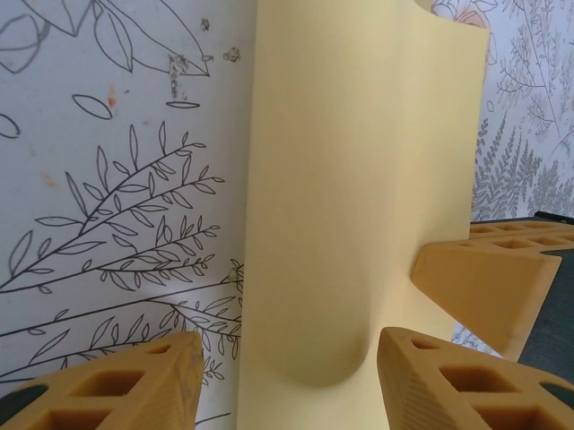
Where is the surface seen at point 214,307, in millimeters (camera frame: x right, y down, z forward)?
(-20, 26, 101)

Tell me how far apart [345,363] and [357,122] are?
0.07 meters

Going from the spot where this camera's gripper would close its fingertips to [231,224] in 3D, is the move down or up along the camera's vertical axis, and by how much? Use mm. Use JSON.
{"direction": "up", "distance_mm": 32}

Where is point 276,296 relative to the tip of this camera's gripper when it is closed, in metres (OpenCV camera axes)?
(-0.004, -0.012, 0.006)

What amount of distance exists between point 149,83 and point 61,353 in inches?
2.47

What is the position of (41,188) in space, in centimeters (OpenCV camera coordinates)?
(-4.7, -0.5, 6.8)

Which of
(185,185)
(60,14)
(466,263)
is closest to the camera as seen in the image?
(60,14)

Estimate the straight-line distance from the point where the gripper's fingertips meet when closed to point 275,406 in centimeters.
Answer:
2.8

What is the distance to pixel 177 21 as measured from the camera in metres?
0.08

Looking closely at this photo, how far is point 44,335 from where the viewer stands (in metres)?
0.07

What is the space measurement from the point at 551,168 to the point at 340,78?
25.3 centimetres

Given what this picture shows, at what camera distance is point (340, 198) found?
0.10 metres

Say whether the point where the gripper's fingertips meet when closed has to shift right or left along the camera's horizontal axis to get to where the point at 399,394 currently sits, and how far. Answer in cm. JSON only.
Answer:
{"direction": "right", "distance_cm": 2.4}

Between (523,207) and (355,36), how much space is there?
0.22 meters

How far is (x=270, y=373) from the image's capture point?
0.344 ft

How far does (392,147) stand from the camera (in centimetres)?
10.4

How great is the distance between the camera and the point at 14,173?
0.07 metres

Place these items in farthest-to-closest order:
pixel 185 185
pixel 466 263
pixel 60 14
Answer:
pixel 466 263 → pixel 185 185 → pixel 60 14

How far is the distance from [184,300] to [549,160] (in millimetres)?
279

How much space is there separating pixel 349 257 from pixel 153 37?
0.07 metres

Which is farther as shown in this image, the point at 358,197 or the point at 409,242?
the point at 409,242

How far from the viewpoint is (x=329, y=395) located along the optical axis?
0.11 meters

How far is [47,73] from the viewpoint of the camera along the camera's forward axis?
6.5 centimetres

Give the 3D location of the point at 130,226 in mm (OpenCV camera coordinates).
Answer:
(-35, 3, 81)

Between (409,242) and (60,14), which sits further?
(409,242)

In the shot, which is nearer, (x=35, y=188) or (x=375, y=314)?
(x=35, y=188)

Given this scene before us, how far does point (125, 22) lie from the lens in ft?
0.23
